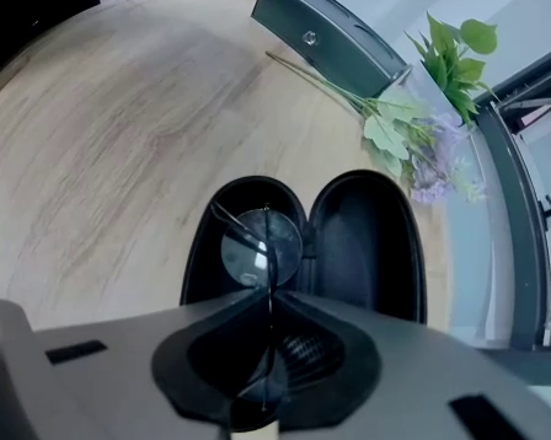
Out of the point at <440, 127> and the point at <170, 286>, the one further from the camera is the point at <440, 127>.
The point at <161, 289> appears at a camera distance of 11.1 cm.
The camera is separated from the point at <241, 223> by 13.2 cm.
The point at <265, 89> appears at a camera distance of 17.7 cm.
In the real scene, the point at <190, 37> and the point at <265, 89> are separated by 12.5 cm, point to point.
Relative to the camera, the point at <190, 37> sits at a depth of 15.4 cm.
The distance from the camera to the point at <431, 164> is 18.6 cm.
